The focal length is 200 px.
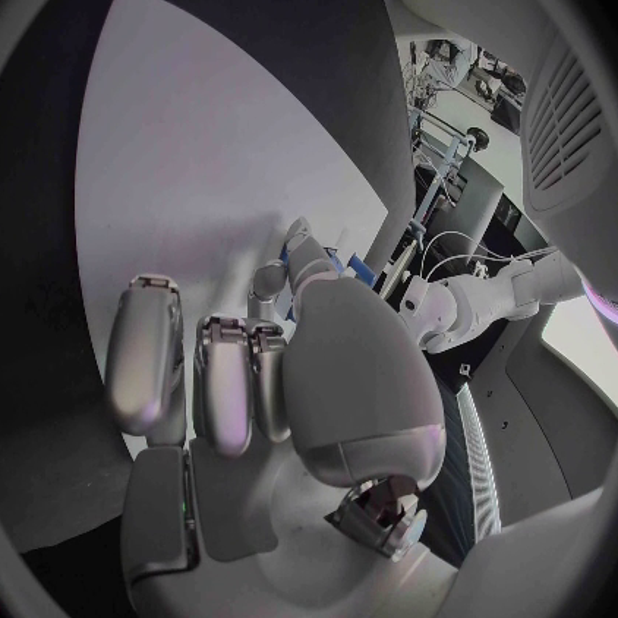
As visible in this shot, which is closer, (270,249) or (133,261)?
(133,261)

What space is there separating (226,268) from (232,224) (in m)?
0.025

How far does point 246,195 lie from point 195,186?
32mm

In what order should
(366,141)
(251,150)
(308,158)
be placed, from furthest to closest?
1. (366,141)
2. (308,158)
3. (251,150)

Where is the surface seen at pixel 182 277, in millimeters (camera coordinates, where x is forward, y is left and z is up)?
(94, 70, 14)

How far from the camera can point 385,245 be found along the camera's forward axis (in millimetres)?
495

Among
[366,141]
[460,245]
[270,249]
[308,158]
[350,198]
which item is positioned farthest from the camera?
[460,245]

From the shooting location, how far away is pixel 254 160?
90 millimetres

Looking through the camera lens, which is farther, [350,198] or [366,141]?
[350,198]

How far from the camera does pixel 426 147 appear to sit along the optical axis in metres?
1.233

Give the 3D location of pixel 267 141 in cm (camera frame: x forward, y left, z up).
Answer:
(9.0, 2.1, 7.3)

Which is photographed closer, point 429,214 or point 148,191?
point 148,191

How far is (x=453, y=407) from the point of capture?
7.325 ft

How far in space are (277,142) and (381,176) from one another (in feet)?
0.659

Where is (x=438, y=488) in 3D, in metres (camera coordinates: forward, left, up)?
(1.114, -1.016, -1.099)

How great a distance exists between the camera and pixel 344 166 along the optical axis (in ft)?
0.524

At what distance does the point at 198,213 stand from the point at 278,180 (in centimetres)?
5.4

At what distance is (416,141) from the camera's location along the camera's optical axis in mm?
1169

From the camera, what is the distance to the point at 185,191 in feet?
0.232

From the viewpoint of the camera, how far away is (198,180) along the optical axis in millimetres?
73

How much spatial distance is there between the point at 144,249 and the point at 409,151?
0.385 m

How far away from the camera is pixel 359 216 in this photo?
0.798 feet

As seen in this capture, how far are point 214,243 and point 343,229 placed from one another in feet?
0.527
